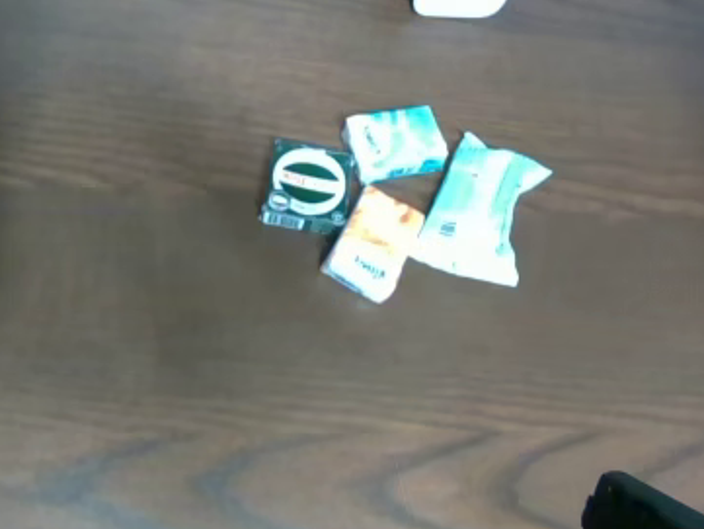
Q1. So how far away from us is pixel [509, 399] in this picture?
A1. Somewhere near 0.483 metres.

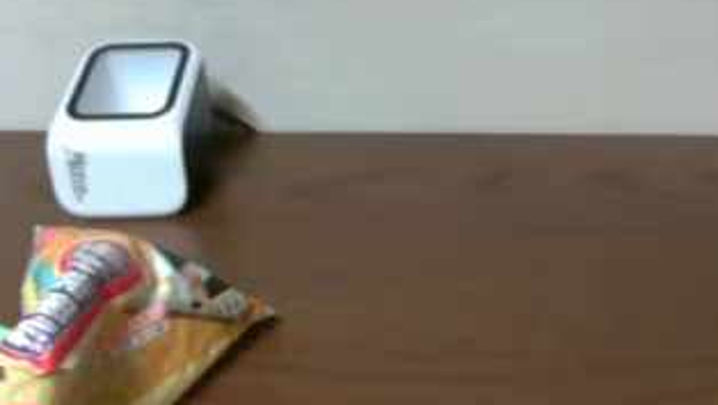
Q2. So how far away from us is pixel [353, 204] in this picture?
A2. Somewhere near 0.514 metres.

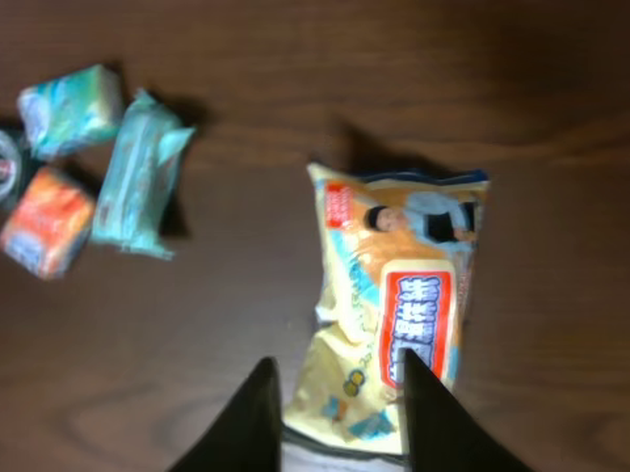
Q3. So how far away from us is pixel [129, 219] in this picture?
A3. Somewhere near 0.320 metres.

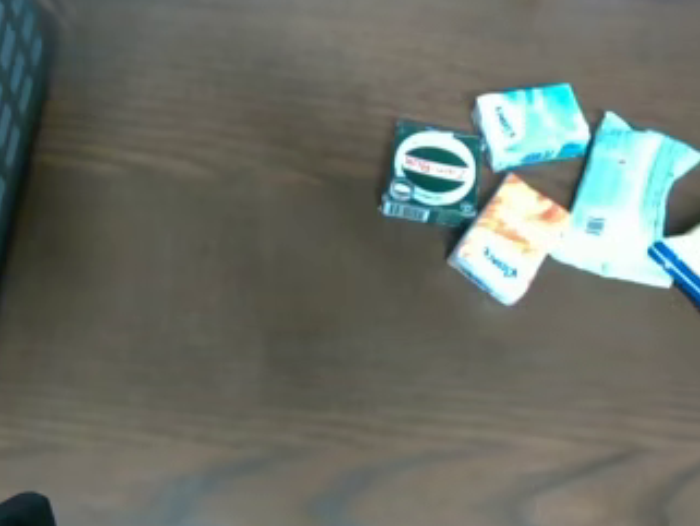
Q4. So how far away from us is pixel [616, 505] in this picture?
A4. Somewhere near 0.429 metres.

